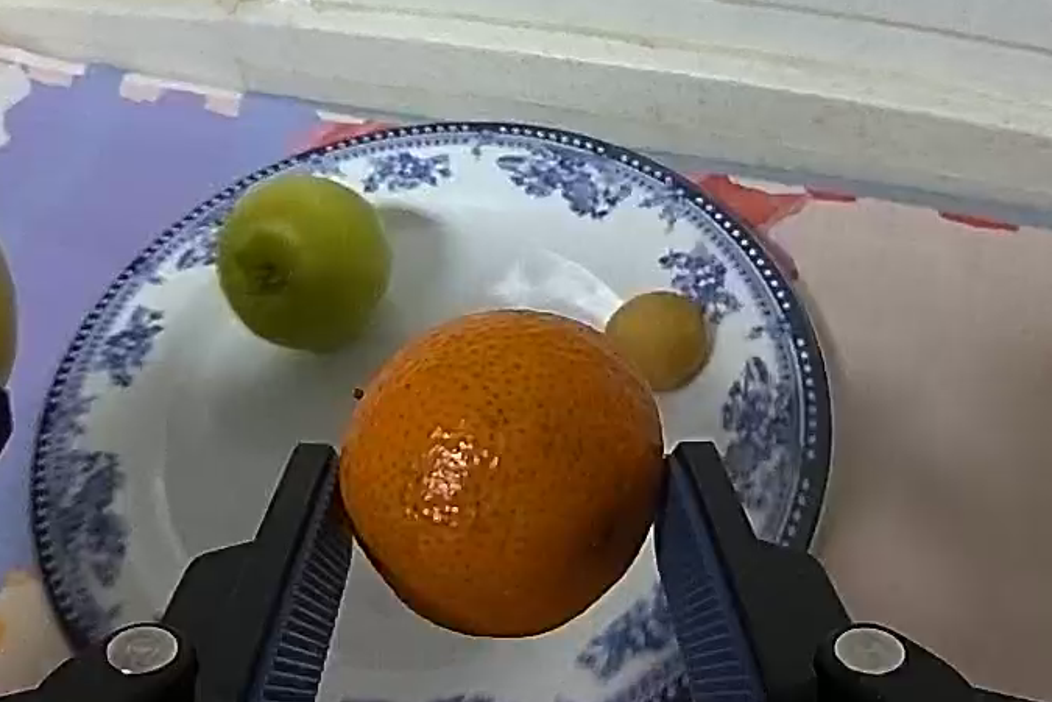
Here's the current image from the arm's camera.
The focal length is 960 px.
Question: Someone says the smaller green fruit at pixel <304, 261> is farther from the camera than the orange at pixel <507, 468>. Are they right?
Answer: Yes.

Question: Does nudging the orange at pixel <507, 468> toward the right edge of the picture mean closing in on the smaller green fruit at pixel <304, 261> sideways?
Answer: No.

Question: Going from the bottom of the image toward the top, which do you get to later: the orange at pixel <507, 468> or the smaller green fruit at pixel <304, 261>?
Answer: The smaller green fruit.

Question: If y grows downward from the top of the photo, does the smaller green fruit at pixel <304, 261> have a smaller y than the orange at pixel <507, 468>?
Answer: Yes.

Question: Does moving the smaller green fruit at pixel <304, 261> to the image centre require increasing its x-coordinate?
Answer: Yes.

